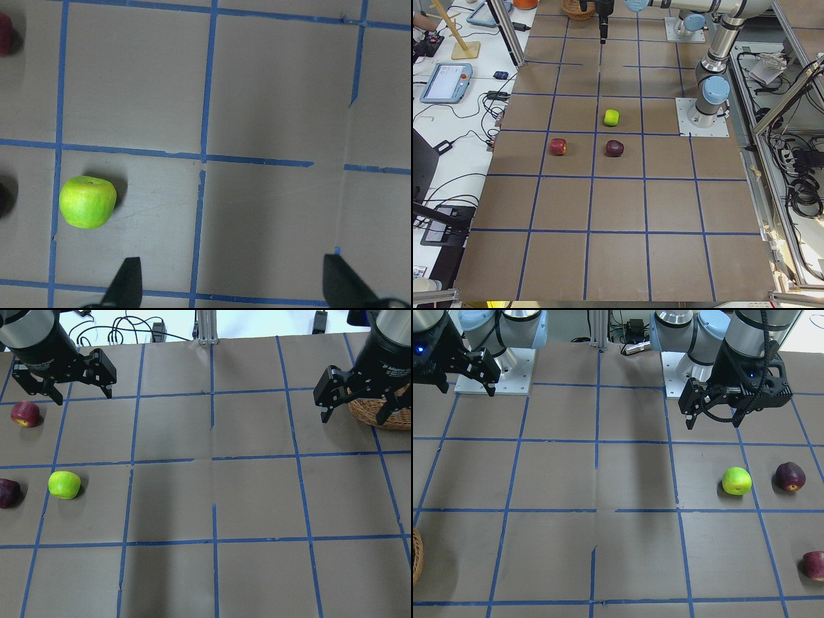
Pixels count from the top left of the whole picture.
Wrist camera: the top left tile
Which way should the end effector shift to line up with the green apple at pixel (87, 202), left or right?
Left for the green apple at pixel (87, 202).
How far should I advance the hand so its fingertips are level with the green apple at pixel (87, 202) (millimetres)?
Approximately 266 mm.
